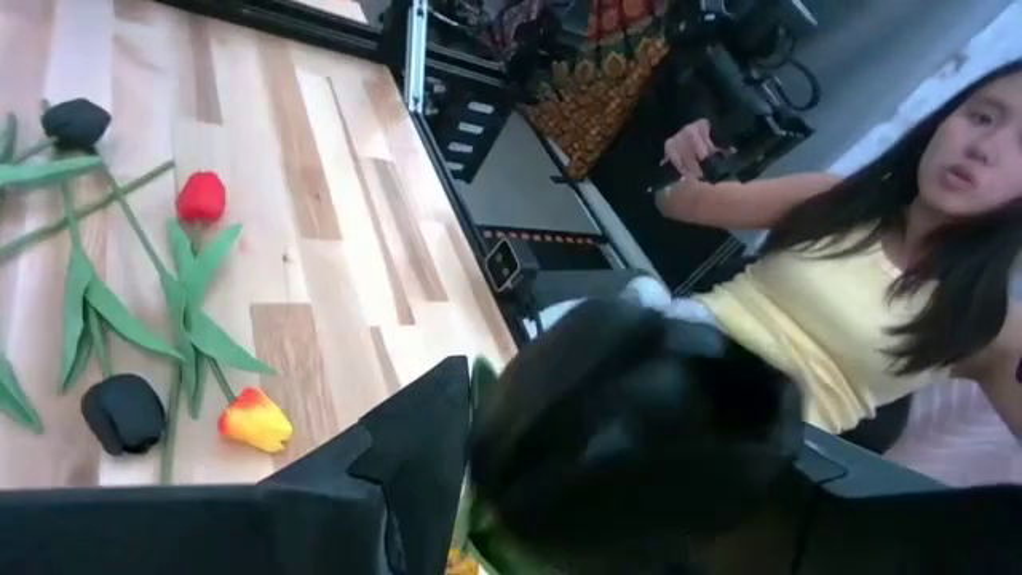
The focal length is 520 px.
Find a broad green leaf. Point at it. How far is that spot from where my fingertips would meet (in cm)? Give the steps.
Where the fingertips would meet: at (564, 382), depth ≈ 11.0 cm
Broad green leaf: at (104, 302), depth ≈ 32.6 cm
Ahead = object depth - fingertip depth = 32.6 - 11.0 = 21.6 cm
Right of the fingertips ≈ -27.3 cm
Down from the fingertips ≈ -1.3 cm
Straight-line distance = sqrt(ahead^2 + right^2 + down^2) = sqrt(21.6^2 + (-27.3)^2 + (-1.3)^2) = 34.8 cm
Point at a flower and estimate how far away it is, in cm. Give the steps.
Pixel: (253, 424)
Opposite edges: (229, 406), (289, 436)
Span in the image = sqrt((289 - 229)^2 + (436 - 406)^2) = 67 px
Actual span ≈ 4.1 cm
Distance from the camera = focal length * actual span / span in the image = 520 * 4.1 / 67 = 31.8 cm
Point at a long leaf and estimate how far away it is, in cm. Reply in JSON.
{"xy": [80, 265], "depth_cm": 33.3}
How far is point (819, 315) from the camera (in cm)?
66.6
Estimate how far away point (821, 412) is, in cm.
66.2
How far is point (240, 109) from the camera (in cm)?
53.7
